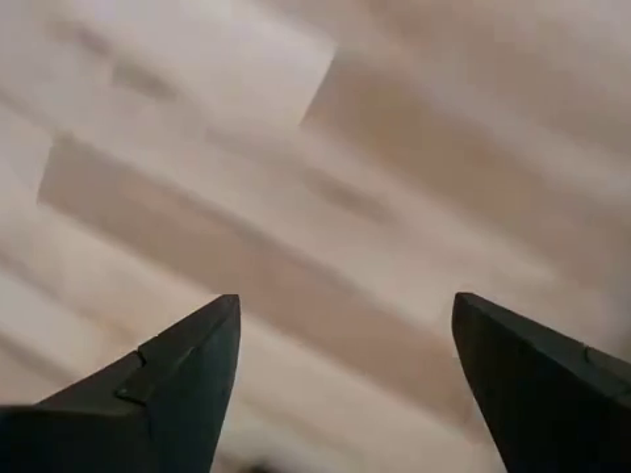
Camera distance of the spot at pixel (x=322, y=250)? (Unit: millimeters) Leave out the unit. 205
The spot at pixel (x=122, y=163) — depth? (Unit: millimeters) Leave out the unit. 206
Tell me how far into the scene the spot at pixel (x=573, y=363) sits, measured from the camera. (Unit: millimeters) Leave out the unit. 68
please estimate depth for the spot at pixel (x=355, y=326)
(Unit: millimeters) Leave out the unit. 215
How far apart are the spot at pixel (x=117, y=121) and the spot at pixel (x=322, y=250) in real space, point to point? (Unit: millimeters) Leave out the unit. 115
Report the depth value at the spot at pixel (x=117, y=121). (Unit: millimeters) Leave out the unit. 200
